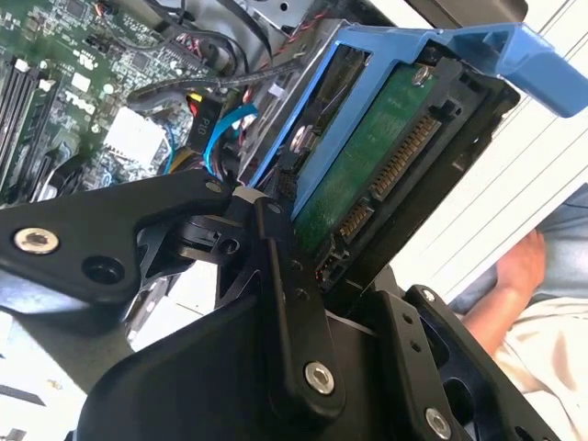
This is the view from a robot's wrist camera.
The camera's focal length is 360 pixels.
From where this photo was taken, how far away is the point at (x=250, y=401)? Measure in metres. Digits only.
0.062
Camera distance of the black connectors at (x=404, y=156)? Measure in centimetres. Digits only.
9.5
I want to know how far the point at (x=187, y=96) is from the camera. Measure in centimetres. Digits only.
14.7
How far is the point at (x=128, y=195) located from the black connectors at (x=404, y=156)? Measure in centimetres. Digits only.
7.0
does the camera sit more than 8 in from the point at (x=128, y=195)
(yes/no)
no
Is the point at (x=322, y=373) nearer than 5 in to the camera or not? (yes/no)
yes
